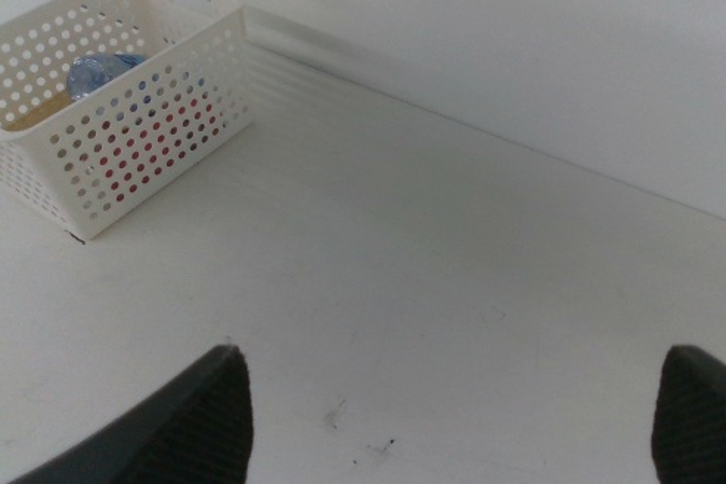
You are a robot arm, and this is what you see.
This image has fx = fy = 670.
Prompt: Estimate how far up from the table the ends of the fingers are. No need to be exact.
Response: 37 cm.

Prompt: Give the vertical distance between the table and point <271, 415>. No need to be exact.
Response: 0 cm.

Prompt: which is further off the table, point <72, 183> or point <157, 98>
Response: Point <157, 98>.

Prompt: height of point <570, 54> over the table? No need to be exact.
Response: 12 cm.

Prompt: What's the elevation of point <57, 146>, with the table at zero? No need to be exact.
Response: 12 cm.

